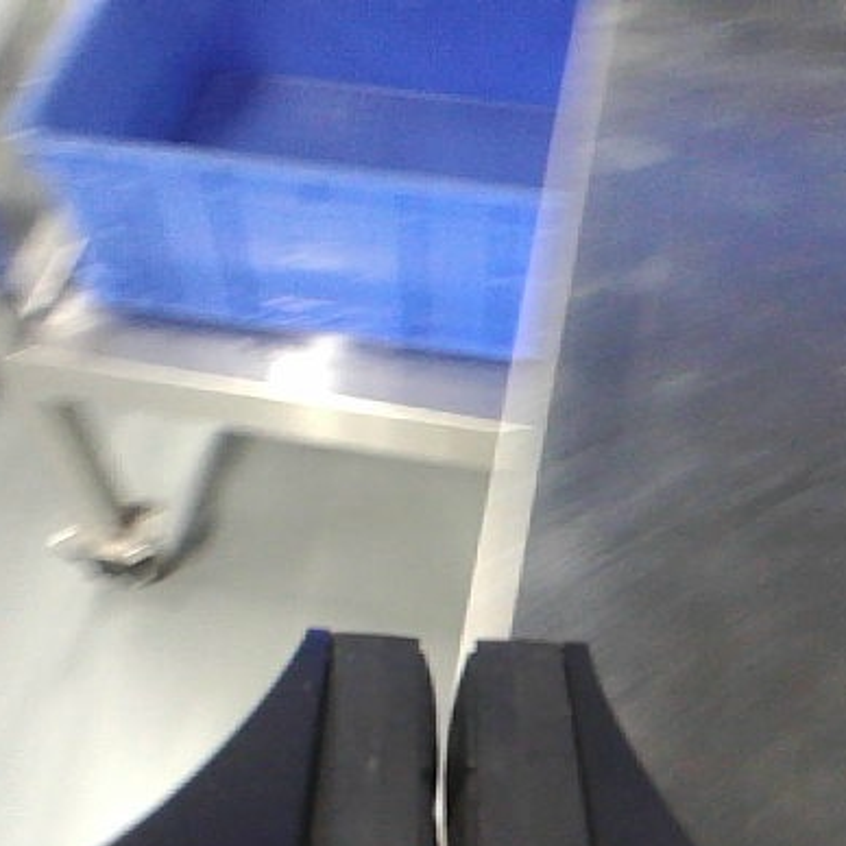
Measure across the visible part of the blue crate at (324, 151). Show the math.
Real size ≈ 44.8 cm
Edge pixels: (15, 112), (542, 180)
Size in the image = √((542 - 15)² + (180 - 112)²) = 531 px
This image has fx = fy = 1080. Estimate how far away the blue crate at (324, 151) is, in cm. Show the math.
Depth = focal length · real size / size in the image = 1080 · 44.8 / 531 = 91.1 cm
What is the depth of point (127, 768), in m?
1.100
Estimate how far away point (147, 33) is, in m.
0.919
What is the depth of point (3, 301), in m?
0.806
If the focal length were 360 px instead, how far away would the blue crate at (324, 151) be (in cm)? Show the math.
Depth = focal length · real size / size in the image = 360 · 44.8 / 531 = 30.4 cm
